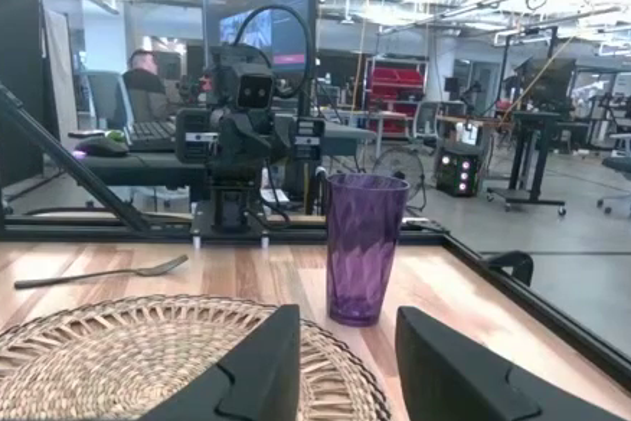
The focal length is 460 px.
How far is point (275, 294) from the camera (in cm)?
58.1
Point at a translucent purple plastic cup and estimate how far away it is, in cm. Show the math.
Pixel: (369, 196)
Edge pixels: (363, 325), (369, 175)
Size in the image = √((369 − 363)² + (325 − 175)²) = 150 px
Actual size ≈ 16.5 cm
Depth = focal length × actual size / size in the image = 460 × 16.5 / 150 = 50.6 cm
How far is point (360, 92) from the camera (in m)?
5.131
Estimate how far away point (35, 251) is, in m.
0.667
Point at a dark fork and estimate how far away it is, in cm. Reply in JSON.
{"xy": [149, 271], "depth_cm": 62.1}
